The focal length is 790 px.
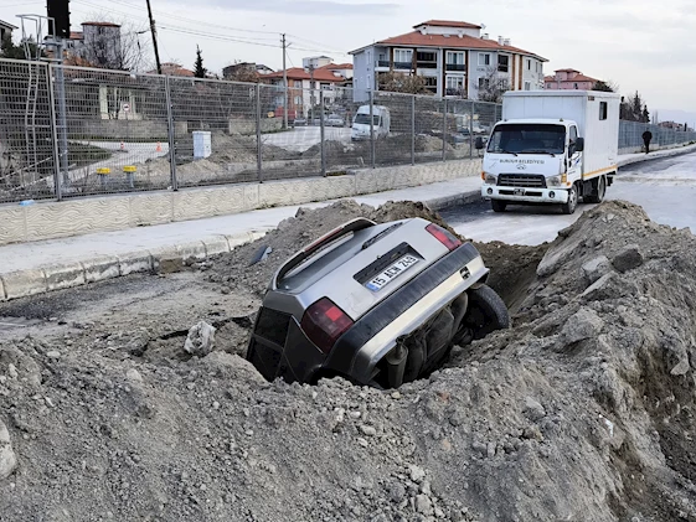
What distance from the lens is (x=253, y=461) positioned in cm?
341

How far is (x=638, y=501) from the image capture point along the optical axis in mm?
3875

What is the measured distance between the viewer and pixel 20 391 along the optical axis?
347cm

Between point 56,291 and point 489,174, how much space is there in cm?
1044

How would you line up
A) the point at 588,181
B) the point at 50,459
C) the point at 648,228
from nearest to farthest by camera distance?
the point at 50,459 < the point at 648,228 < the point at 588,181

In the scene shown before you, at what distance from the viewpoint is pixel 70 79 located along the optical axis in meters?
11.8

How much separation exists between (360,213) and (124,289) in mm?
2888

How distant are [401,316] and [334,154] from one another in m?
14.4

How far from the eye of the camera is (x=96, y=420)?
11.3 feet

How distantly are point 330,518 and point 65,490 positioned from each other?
1.05 m

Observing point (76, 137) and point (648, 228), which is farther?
point (76, 137)

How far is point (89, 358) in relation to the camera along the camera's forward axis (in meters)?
4.03

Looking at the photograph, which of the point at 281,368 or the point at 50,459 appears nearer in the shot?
the point at 50,459

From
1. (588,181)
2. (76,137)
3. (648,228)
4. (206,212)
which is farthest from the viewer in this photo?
(588,181)

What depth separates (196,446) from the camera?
3460 millimetres

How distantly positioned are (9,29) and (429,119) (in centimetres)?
5285

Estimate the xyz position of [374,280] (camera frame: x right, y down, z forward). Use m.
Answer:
(0.16, 0.12, 4.86)

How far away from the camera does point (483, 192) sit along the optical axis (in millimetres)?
16884

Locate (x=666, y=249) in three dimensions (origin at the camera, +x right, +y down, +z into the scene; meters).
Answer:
(2.94, -0.10, 7.15)

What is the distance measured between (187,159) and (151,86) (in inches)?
57.1

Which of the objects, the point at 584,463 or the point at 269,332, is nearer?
the point at 584,463

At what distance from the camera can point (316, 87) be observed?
58.6 ft

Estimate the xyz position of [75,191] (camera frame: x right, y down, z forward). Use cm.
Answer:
(-412, -105, 1212)
